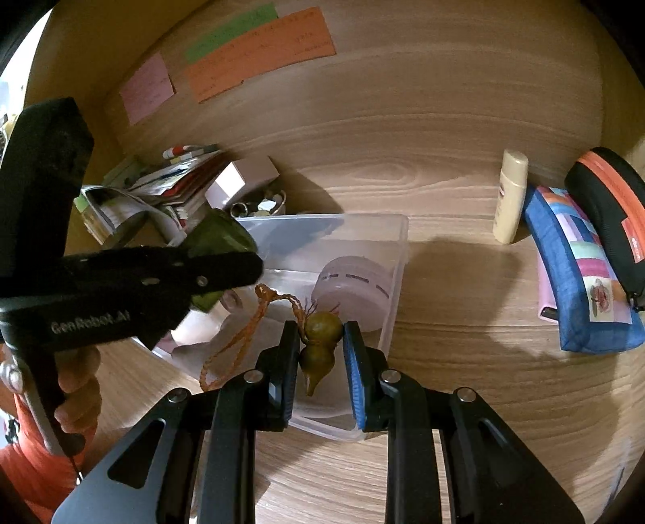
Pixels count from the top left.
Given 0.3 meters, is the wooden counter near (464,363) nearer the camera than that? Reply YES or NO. YES
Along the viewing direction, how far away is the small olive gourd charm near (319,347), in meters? 0.105 meters
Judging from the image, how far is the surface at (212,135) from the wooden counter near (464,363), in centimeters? 38.7 centimeters
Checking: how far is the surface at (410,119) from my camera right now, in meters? 0.209 meters
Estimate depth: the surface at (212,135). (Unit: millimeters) 289 millimeters
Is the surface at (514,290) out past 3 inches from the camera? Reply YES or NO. YES
